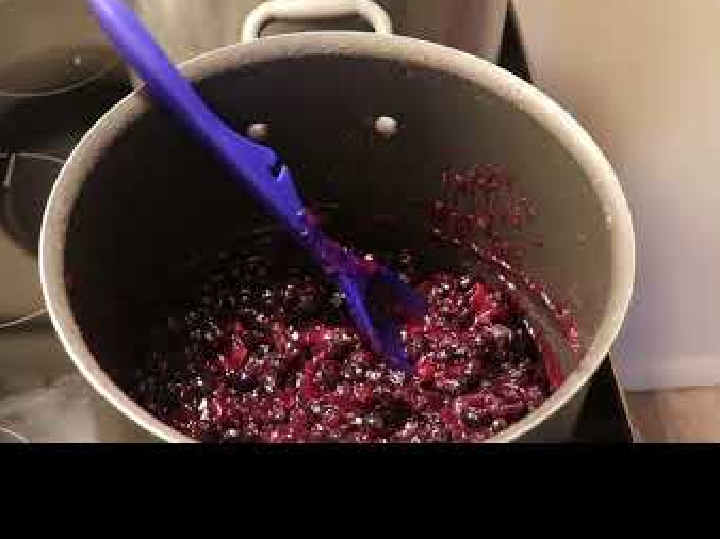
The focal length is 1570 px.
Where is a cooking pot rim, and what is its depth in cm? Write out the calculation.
Pixel: (329, 50)
Edge pixels: (47, 207), (618, 182)
Apparent span = sqrt((618 - 47)^2 + (207 - 182)^2) = 572 px
Real span ≈ 23.9 cm
Depth = focal length * real span / apparent span = 1570 * 23.9 / 572 = 65.6 cm
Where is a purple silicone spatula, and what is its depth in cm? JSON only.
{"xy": [263, 182], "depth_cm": 69.1}
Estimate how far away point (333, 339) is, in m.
0.723
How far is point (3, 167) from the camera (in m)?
0.806
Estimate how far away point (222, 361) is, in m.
0.713
